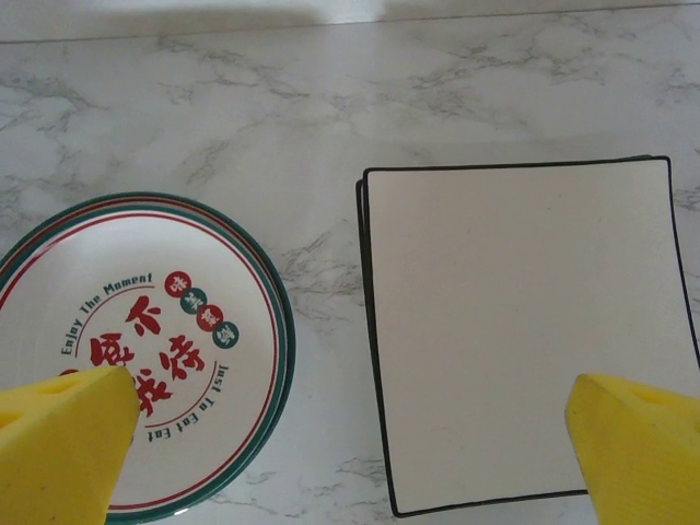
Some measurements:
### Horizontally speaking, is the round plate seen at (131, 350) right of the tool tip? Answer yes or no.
no

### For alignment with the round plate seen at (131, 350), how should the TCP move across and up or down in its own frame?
left 0.136 metres, then down 0.103 metres

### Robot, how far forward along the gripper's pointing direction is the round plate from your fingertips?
~0.128 metres

